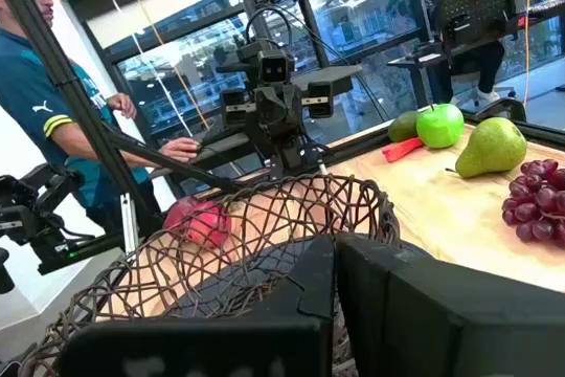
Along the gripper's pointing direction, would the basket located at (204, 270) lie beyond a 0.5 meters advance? No
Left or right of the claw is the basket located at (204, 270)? Left
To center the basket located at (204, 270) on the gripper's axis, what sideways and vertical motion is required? Left: 0.155 meters, down: 0.231 meters
